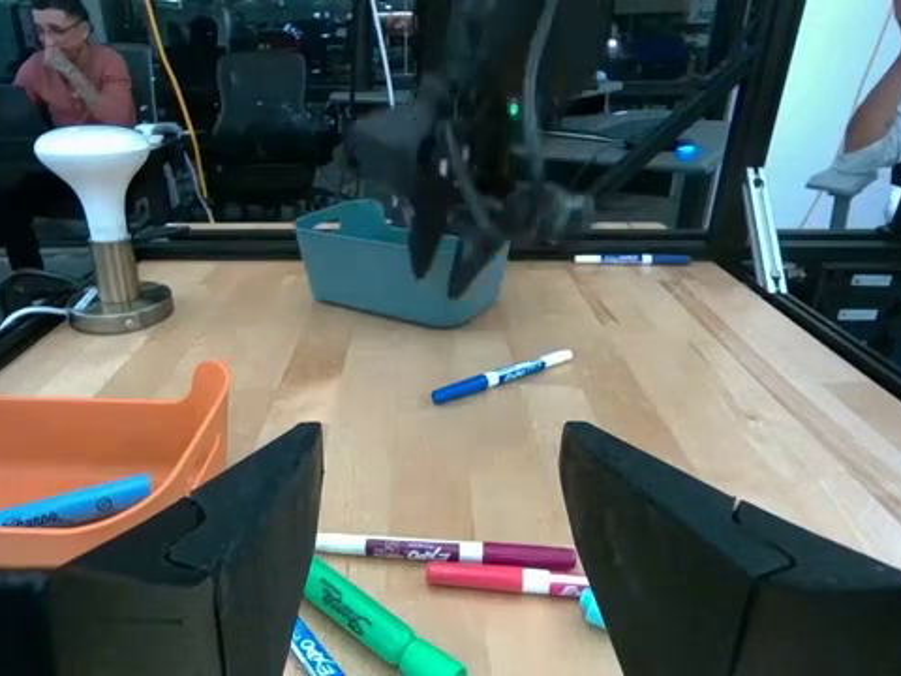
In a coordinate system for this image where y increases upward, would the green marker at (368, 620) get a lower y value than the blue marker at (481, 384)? yes
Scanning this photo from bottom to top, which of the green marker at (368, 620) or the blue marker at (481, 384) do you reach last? the blue marker
